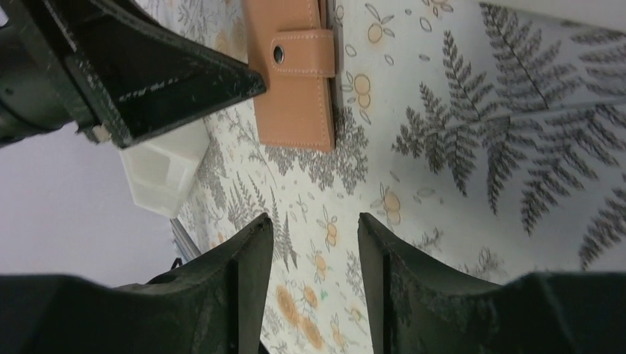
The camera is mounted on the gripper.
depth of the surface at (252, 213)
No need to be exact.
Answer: 32 centimetres
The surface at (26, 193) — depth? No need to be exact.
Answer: 61 centimetres
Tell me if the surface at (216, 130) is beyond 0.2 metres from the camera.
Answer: Yes
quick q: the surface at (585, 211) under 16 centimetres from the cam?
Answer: Yes
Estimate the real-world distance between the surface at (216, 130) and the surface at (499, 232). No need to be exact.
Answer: 30 centimetres
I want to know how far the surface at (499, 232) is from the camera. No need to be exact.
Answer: 12 centimetres
